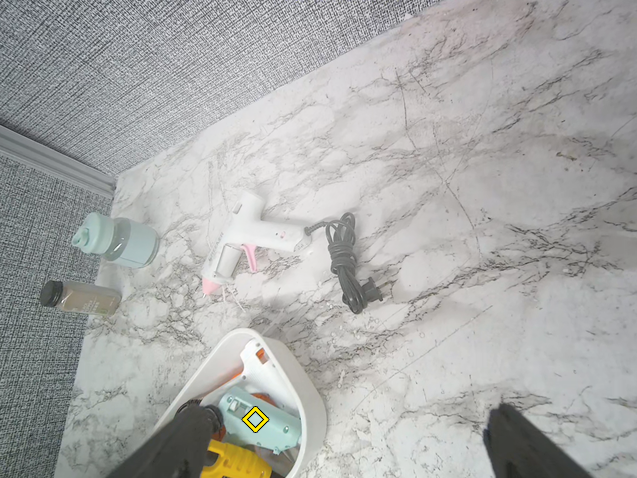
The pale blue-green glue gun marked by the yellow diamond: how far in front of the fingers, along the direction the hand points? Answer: 144 mm.
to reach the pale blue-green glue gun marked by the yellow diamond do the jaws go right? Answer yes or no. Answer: no
